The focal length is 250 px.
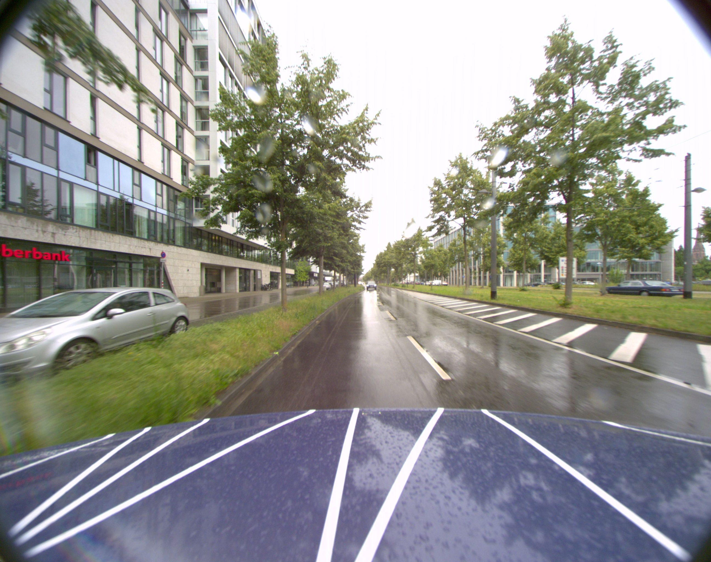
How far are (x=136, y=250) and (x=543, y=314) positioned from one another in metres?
25.1

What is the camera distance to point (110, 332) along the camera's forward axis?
4.91m

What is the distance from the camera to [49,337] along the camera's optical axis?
13.2 feet

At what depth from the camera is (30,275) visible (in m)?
12.7

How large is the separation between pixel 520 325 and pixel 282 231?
986 cm

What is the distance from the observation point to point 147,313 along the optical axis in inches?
233

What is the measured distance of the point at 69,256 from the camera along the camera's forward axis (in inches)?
584

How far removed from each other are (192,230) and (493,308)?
28.6 metres

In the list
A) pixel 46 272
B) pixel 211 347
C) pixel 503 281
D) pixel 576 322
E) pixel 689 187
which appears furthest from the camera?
pixel 503 281

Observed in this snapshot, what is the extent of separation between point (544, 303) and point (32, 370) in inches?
787

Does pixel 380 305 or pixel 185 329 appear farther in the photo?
pixel 380 305

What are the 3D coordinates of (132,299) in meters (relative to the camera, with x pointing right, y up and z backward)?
(-5.08, -0.36, -5.66)

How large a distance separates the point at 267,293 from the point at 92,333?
29.5 metres

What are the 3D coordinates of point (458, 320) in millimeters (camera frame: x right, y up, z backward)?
(4130, -1500, -10123)

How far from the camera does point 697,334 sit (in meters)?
6.22

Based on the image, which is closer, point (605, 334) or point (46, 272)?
point (605, 334)

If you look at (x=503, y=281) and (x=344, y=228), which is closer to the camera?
(x=344, y=228)

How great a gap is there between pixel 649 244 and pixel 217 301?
45363 mm

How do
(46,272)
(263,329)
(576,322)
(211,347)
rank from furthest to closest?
(46,272) → (576,322) → (263,329) → (211,347)

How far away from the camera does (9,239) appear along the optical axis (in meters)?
11.6

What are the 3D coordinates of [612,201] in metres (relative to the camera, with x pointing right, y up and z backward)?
(20.19, 6.45, -19.72)

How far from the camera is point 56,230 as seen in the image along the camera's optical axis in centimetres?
1332

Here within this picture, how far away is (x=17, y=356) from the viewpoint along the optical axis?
12.4 ft
